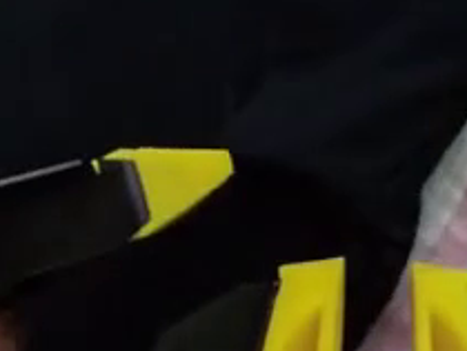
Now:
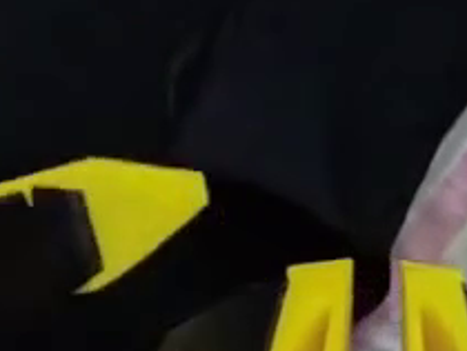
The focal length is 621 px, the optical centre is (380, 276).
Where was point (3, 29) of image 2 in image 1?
[88, 66]
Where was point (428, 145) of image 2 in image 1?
[457, 119]
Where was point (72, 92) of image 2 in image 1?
[146, 114]
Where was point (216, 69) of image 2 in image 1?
[264, 75]
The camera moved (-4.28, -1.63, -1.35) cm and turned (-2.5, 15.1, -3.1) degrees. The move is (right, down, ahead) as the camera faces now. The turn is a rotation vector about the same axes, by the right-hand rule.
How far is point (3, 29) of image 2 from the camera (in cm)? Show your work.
Same point in image 1: (88, 66)
Lens distortion: too large to triangulate
Estimated depth ~ 29.1 cm
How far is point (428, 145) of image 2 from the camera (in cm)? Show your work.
Same point in image 1: (457, 119)
Lens distortion: small
Corrected for the turn = (457, 119) rotated by (2.5, -15.1, 3.1) degrees = (302, 90)
Disparity in x = 302 - 428 = -126 px
Pixels from centre = 302 - 380 = -78 px
Depth = (focal length * move right - pixels from centre * move ahead) / disparity = (621 * (-4.28) - (-78) * (-1.35)) / (-126) = (-2657.88 - 105.3) / (-126) = -2763.18 / (-126) = 21.9 cm
